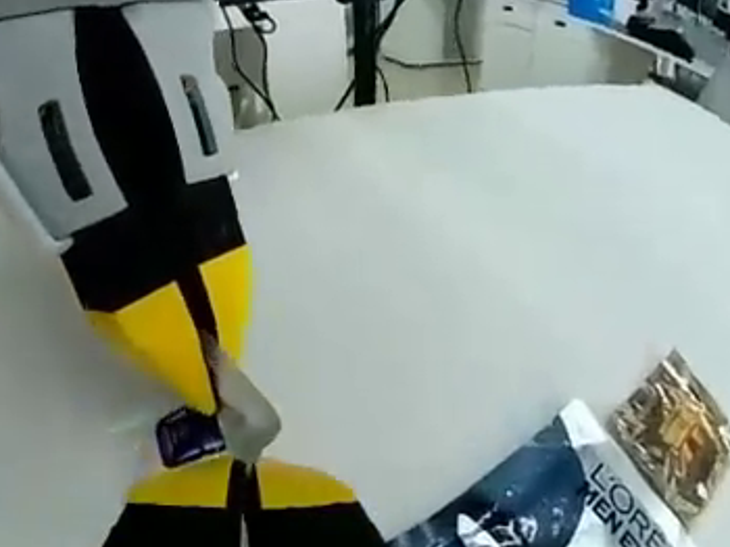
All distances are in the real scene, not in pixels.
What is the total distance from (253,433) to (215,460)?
20 mm

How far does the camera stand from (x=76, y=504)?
10.2 centimetres

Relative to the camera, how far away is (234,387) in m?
0.119

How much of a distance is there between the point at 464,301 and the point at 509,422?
63 millimetres

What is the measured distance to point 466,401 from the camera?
0.502 ft

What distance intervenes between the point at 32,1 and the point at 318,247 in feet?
0.550

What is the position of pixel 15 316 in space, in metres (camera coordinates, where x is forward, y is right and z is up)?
(0.158, -0.160, -0.022)

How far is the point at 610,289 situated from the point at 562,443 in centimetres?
10.6

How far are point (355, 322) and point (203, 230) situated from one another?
79 mm

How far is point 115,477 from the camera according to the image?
11.3 centimetres

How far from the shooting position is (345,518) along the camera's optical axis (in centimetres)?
7.8

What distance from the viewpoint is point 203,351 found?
0.392ft

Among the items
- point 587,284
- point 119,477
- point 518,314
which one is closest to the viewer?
point 119,477

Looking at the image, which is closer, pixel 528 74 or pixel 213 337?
pixel 213 337

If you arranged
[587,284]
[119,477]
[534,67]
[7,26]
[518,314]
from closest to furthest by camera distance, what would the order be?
[7,26], [119,477], [518,314], [587,284], [534,67]

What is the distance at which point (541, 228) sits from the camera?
0.247m

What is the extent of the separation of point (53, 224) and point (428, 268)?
0.163 meters

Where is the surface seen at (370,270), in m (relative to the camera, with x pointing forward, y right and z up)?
(0.205, 0.002, 0.001)

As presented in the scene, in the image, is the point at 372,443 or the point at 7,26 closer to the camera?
the point at 7,26

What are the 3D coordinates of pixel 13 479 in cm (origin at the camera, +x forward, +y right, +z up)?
(10.1, -11.2, -7.3)

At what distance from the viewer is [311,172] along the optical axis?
278 millimetres

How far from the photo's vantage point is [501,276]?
21.0 centimetres

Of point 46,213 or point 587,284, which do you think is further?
point 587,284
